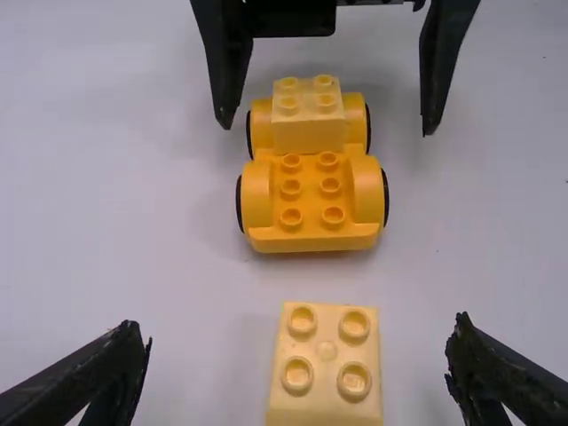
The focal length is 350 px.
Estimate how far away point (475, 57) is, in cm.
24.8
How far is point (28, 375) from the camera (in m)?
0.12
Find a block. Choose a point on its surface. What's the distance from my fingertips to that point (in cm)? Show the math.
Where the fingertips would meet: pixel (293, 342), depth ≈ 9.5 cm
Block: pixel (326, 374), depth ≈ 10.1 cm
Forward = object depth - fingertip depth = 10.1 - 9.5 = 0.6 cm
Right of the fingertips ≈ 1.0 cm
Down from the fingertips ≈ 1.2 cm
Total distance = √(forward² + right² + down²) = √(0.6² + 1.0² + 1.2²) = 1.7 cm
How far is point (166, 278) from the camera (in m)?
0.15
